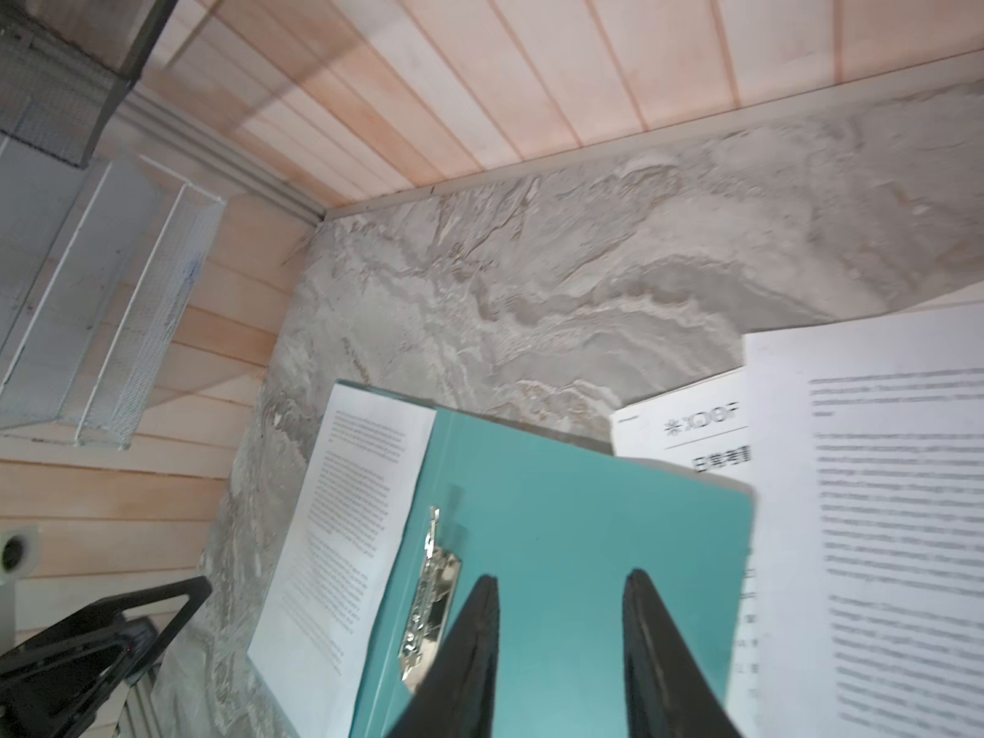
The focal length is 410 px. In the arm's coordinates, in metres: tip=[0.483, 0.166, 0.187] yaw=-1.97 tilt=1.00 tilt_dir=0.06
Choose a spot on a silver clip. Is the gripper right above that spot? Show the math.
Silver clip: at (442, 564)
Where the gripper would land: (724, 564)
Error right in the picture ~ -0.218 m
Error up in the picture ~ -0.004 m
Picture right, in the arm's axes = (cos(yaw), sin(yaw)) = (cos(-1.97), sin(-1.97)) = (-0.389, -0.921)
Picture up, in the arm's axes = (-sin(yaw), cos(yaw)) = (0.921, -0.389)
Move = error right * picture right + error up * picture up = -0.218 * (-0.389, -0.921) + (-0.004) * (0.921, -0.389) = (0.081, 0.202) m
New position = tip + move = (0.483, 0.166) + (0.081, 0.202) = (0.564, 0.368) m
Distance to move = sqrt(0.081**2 + 0.202**2) = 0.218 m
Lined up (within 0.02 m)? 0.218 >= 0.02, so no
